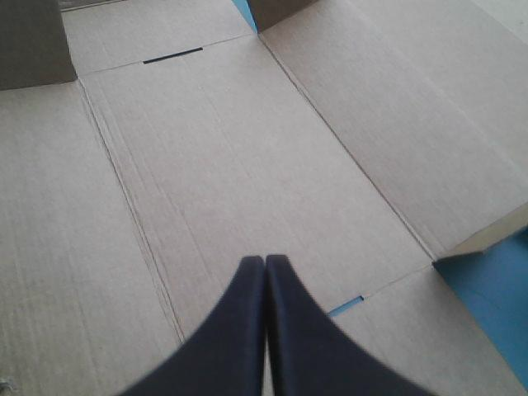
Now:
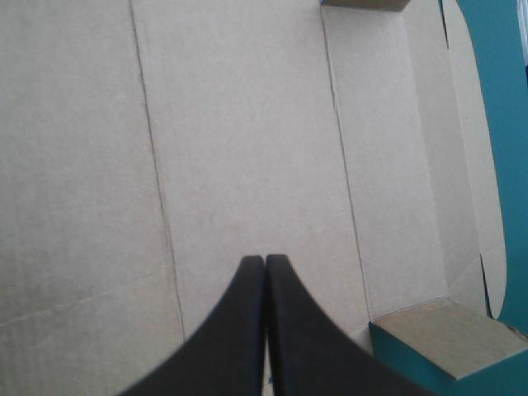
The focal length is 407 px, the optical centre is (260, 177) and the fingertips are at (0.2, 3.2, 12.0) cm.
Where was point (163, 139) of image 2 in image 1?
[127, 173]
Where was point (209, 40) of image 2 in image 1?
[154, 101]
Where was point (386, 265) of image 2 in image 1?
[426, 195]
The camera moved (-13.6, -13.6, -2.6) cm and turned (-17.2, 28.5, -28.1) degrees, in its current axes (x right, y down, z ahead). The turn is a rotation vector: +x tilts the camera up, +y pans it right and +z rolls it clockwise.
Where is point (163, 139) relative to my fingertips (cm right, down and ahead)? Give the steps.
Match in image 1: (127, 173)
Lens distortion: small
Corrected for the turn = (127, 173) rotated by (17.2, -28.5, 28.1) degrees = (-122, -139)
Shift in x = -122 - 163 = -285 px
Pixels from centre = -122 - 260 = -382 px
Depth = (focal length * move right - pixels from centre * move ahead) / shift = (407 * (-13.6) - (-382) * (-2.6)) / (-285) = (-5535.2 - 993.2) / (-285) = -6528.4 / (-285) = 22.9 cm
Right of the camera = (x - centre x) * depth / focal length = (163 - 260) * 22.9 / 407 = -5.5 cm
Down from the camera = (y - centre y) * depth / focal length = (139 - 177) * 22.9 / 407 = -2.1 cm
Offset = (right, down, depth) - fingertips = (-5.5, -2.1, 22.9) - (0.2, 3.2, 12.0) = (-5.7, -5.3, 10.9) cm
Would the fingertips close on that exact spot? no
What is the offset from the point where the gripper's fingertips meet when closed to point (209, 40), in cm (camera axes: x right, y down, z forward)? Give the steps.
Match in image 1: (154, 101)
Lens distortion: small
Corrected for the turn = (154, 101) rotated by (17.2, -28.5, 28.1) degrees = (-32, -211)
Shift in y = -211 - 40 = -251 px
Pixels from centre = -211 - 177 = -388 px
Depth = (focal length * move down - pixels from centre * move ahead) / shift = (407 * (-13.6) - (-388) * (-2.6)) / (-251) = (-5535.2 - 1008.8) / (-251) = -6544 / (-251) = 26.1 cm
Right of the camera = (x - centre x) * depth / focal length = (209 - 260) * 26.1 / 407 = -3.3 cm
Down from the camera = (y - centre y) * depth / focal length = (40 - 177) * 26.1 / 407 = -8.8 cm
Offset = (right, down, depth) - fingertips = (-3.3, -8.8, 26.1) - (0.2, 3.2, 12.0) = (-3.5, -12.0, 14.1) cm
Would the fingertips close on that exact spot? no
